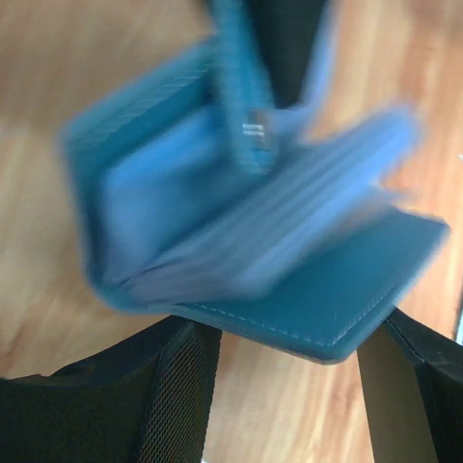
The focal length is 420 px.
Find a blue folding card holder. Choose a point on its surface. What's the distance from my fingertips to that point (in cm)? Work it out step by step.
Where the fingertips would meet: pixel (286, 287), depth ≈ 14.9 cm
Blue folding card holder: pixel (231, 245), depth ≈ 8.7 cm
Forward = object depth − fingertip depth = 8.7 − 14.9 = -6.2 cm
Right of the fingertips ≈ -1.1 cm
Down from the fingertips ≈ -1.6 cm
Distance = √(forward² + right² + down²) = √((-6.2)² + (-1.1)² + (-1.6)²) = 6.5 cm
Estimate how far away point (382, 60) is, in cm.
20.9
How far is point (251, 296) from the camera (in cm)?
9.2
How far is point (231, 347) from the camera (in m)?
0.17
